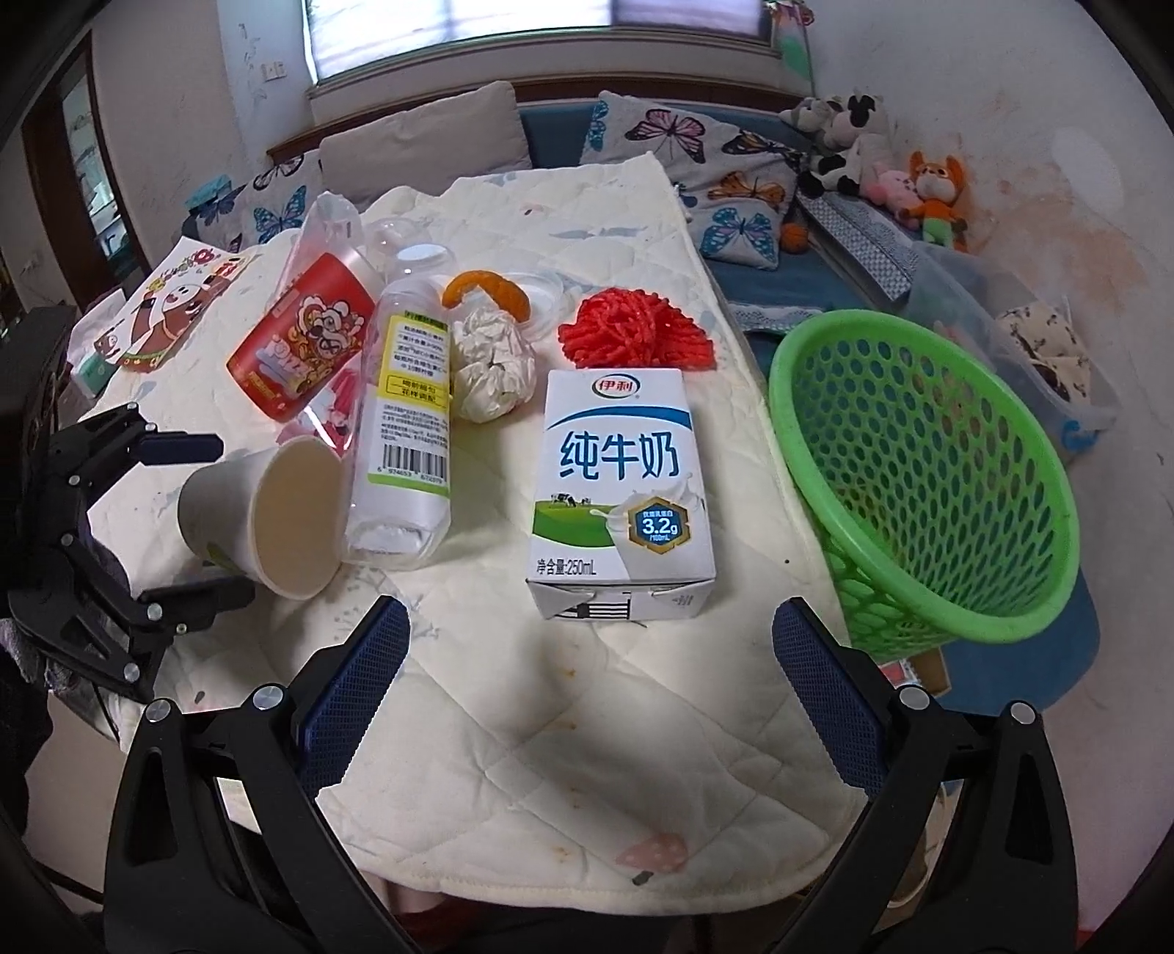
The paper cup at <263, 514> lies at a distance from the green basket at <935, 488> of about 506 mm.
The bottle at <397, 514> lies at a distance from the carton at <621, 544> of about 83 mm.
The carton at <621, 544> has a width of 62 mm.
